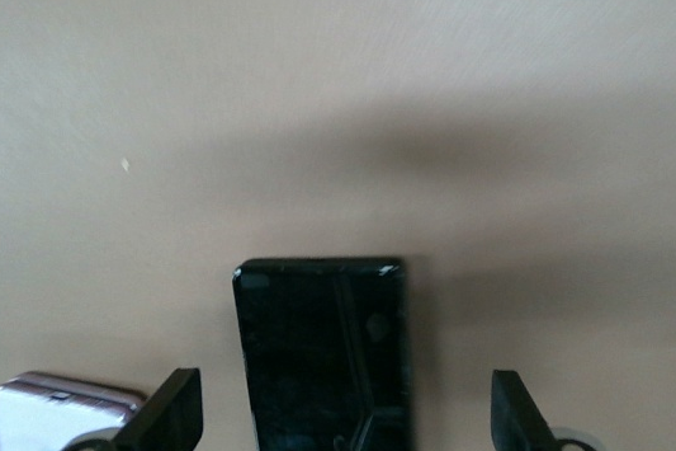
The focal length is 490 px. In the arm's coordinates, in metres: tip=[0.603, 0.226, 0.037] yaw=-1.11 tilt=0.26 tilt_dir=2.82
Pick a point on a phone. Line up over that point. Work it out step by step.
Phone: at (321, 322)
Spot straight below the gripper: (366, 330)
Gap right in the picture ≈ -0.018 m
Gap up in the picture ≈ 0.002 m
Picture right, in the arm's axes = (cos(yaw), sin(yaw)) = (cos(-1.11), sin(-1.11)) = (0.445, -0.896)
Picture up, in the arm's axes = (-sin(yaw), cos(yaw)) = (0.896, 0.445)
Move = gap right * picture right + gap up * picture up = -0.018 * (0.445, -0.896) + 0.002 * (0.896, 0.445) = (-0.006, 0.017) m
New position = tip + move = (0.603, 0.226) + (-0.006, 0.017) = (0.597, 0.243) m
Distance to move = sqrt((-0.006)^2 + 0.017^2) = 0.018 m
Lined up to begin with (within 0.02 m)? 0.018 < 0.02, so yes
